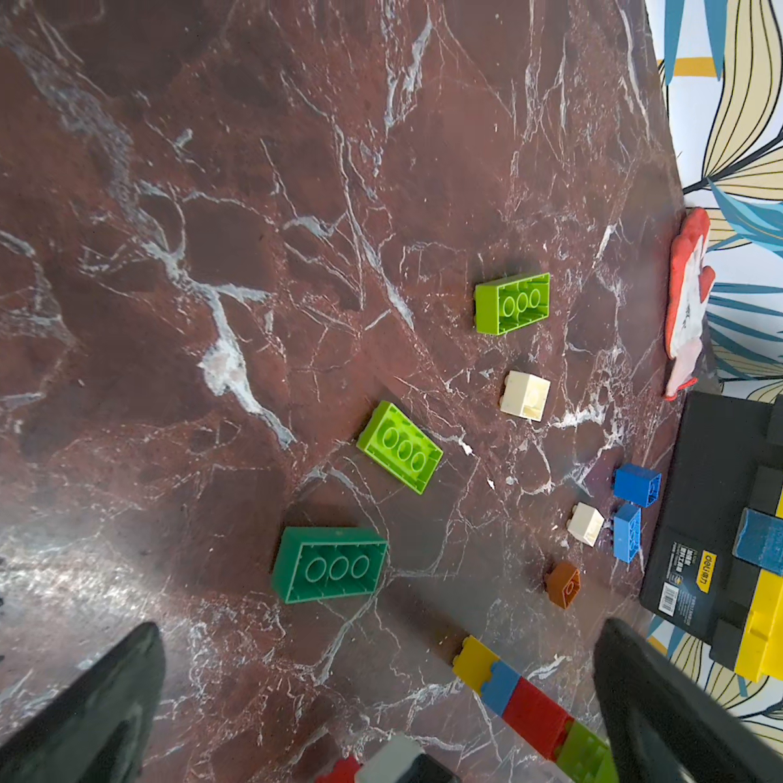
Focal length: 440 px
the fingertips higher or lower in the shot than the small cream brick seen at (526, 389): lower
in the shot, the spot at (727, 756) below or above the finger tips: below
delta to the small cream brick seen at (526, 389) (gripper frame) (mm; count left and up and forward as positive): (-114, -65, 241)
